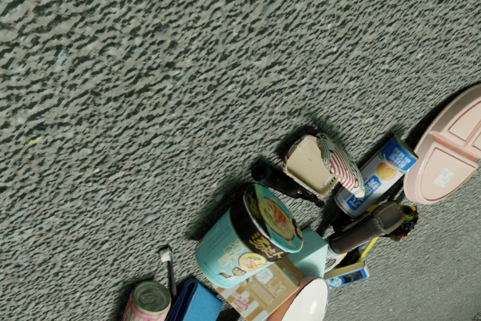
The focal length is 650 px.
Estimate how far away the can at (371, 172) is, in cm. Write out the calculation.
Opposite edges: (406, 144), (342, 211)
Real span ≈ 14.2 cm
Apparent span = √((406 − 342)² + (211 − 144)²) = 93 px
Distance from the camera = focal length × real span / apparent span = 650 × 14.2 / 93 = 99.2 cm
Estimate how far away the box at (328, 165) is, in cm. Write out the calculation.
Opposite edges: (294, 142), (363, 196)
Real span ≈ 11.9 cm
Apparent span = √((363 − 294)² + (196 − 142)²) = 88 px
Distance from the camera = focal length × real span / apparent span = 650 × 11.9 / 88 = 87.9 cm
